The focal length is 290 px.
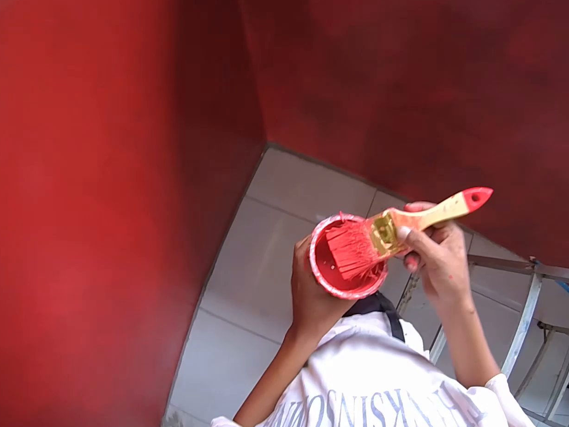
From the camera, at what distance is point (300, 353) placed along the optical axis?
339 mm

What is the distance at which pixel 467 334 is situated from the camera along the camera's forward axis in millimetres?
258

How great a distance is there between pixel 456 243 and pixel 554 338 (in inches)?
62.61

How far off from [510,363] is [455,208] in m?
0.578

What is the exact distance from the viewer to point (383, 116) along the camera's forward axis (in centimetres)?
85.2

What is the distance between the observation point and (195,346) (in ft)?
4.059

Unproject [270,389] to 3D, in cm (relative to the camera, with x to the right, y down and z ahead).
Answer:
(-2.6, 24.1, 34.1)

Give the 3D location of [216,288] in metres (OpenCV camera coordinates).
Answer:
(-0.329, 0.348, 1.297)

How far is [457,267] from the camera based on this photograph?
0.823 feet

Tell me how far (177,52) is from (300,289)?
1.965ft

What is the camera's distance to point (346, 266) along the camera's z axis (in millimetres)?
300

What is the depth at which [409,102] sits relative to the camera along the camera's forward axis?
749mm

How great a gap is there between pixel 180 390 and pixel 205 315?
1.472ft

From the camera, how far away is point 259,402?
339 mm

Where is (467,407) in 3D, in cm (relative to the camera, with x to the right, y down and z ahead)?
(17.1, 18.2, 18.2)

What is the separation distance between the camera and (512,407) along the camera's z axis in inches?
6.99

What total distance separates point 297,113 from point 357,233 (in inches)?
33.39
